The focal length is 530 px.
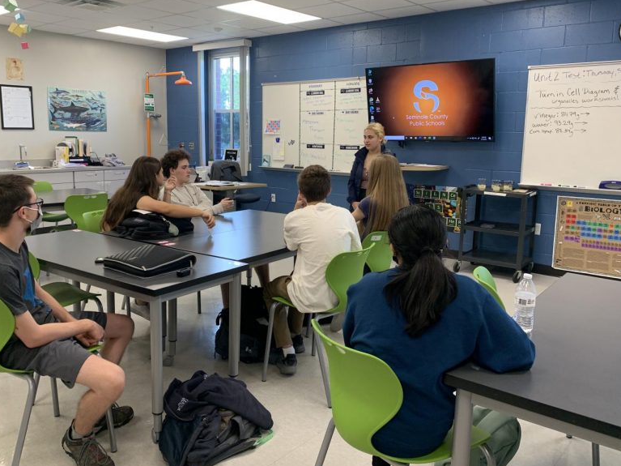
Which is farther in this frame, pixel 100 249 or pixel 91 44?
pixel 91 44

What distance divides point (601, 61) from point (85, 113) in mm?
6669

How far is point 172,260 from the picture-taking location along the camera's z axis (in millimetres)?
2421

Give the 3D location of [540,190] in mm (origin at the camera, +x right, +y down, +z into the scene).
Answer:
(2313, -434, 5395)

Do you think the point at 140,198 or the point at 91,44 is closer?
the point at 140,198

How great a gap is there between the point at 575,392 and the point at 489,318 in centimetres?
25

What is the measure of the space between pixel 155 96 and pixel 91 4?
10.5ft

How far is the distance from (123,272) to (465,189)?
3.96 meters

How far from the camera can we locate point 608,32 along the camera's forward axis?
485 cm

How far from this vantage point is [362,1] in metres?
5.36

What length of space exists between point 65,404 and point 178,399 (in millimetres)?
755

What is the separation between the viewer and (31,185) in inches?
78.4

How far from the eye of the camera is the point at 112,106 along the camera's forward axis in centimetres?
807

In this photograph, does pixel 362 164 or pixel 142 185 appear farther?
pixel 362 164

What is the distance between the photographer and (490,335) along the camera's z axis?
55.2 inches

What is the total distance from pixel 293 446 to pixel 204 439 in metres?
0.41

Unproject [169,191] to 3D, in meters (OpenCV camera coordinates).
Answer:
(-0.97, -0.28, 3.60)

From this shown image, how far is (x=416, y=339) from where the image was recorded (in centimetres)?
143

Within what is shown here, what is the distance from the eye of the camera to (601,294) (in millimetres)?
2222

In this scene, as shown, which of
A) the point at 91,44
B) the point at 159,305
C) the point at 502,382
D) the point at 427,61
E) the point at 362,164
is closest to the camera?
the point at 502,382

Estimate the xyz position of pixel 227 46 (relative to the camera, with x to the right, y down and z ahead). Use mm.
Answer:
(-1225, -2732, 7658)

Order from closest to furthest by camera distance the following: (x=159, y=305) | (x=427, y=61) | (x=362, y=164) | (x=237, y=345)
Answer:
(x=159, y=305), (x=237, y=345), (x=362, y=164), (x=427, y=61)

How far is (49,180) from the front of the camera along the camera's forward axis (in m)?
6.87
